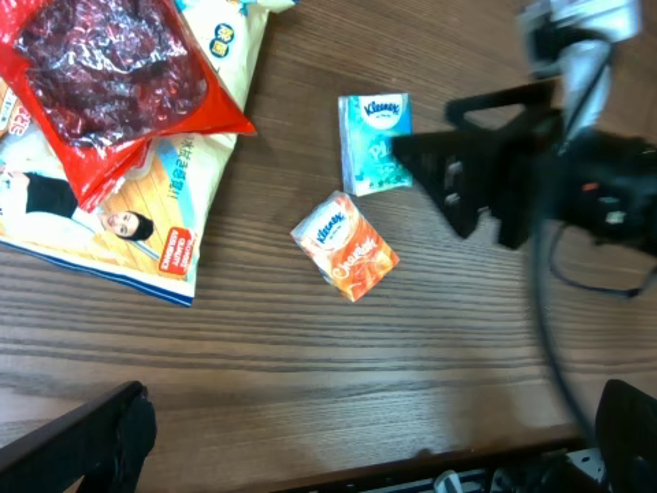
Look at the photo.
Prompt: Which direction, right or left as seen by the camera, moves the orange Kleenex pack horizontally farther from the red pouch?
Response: right

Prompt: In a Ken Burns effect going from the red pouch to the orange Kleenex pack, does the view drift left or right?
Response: right

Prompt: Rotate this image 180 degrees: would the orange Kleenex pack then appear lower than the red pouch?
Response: no

